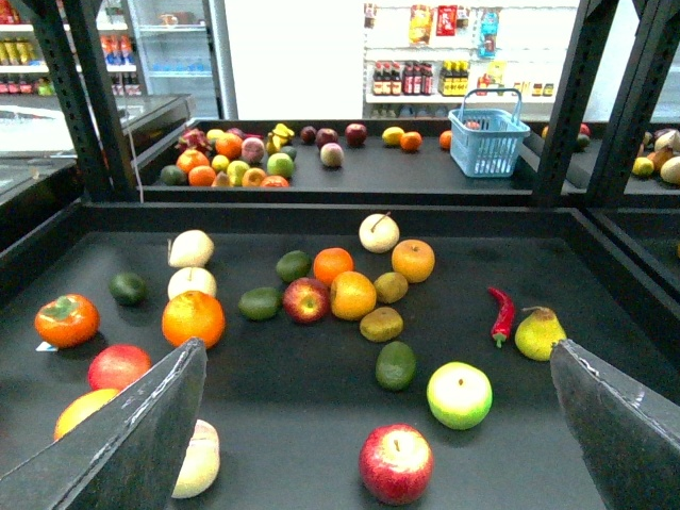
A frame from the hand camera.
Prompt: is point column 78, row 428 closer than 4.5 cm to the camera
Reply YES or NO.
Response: NO

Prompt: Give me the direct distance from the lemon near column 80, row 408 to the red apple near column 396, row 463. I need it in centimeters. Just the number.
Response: 36.4

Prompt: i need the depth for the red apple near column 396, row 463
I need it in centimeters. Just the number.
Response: 44.3

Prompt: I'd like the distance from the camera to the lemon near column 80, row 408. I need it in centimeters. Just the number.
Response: 48.2

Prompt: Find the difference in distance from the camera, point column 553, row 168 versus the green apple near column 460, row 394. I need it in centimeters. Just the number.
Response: 45.1

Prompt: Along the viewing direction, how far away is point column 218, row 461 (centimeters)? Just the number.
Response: 51.5

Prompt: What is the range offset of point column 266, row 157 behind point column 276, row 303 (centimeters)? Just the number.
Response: 80.1

